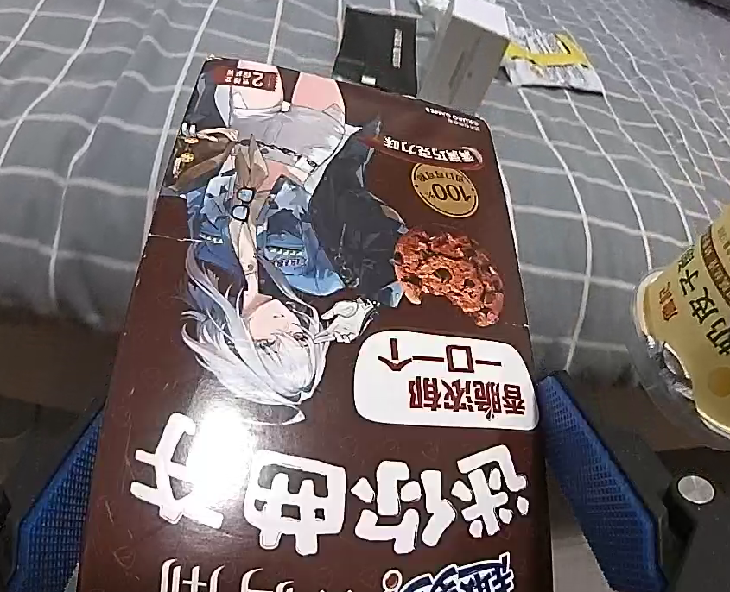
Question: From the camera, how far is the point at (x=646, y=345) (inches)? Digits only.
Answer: 6.8

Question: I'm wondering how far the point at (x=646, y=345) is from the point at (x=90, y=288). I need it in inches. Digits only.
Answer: 9.7

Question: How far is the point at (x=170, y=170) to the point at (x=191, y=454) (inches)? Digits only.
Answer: 2.5

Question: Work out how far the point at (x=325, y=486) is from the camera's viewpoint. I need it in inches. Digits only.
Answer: 3.5

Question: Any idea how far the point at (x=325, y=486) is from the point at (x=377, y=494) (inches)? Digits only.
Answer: 0.4

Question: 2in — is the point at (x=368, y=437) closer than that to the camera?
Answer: No.

